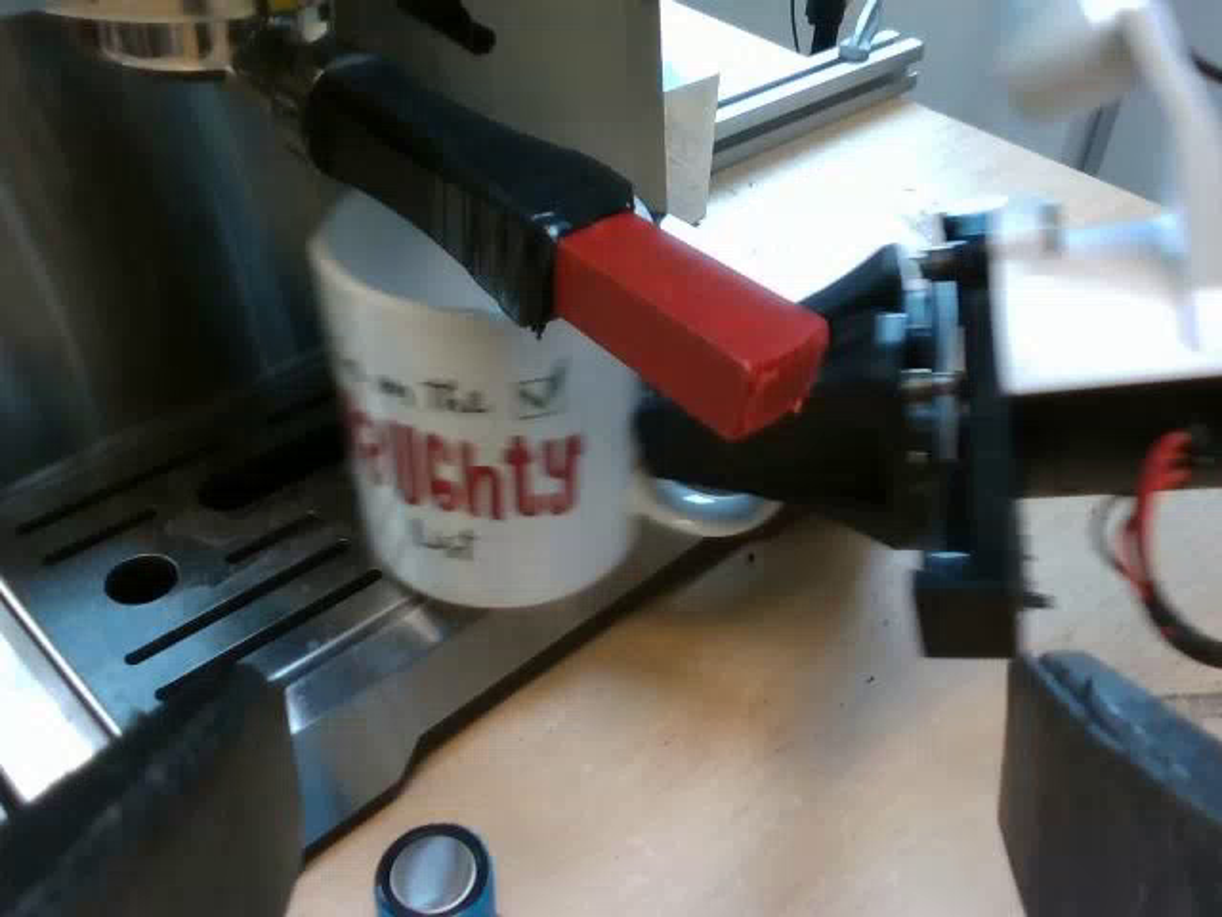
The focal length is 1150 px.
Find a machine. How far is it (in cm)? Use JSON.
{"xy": [134, 230], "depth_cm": 32.9}
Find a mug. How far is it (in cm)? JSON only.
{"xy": [487, 459], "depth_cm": 27.9}
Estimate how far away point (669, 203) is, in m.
0.58
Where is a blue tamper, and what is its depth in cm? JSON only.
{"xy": [436, 875], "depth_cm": 24.5}
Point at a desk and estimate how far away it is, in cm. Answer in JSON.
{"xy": [764, 765], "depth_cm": 35.3}
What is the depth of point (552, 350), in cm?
26.3
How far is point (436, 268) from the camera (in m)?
0.27
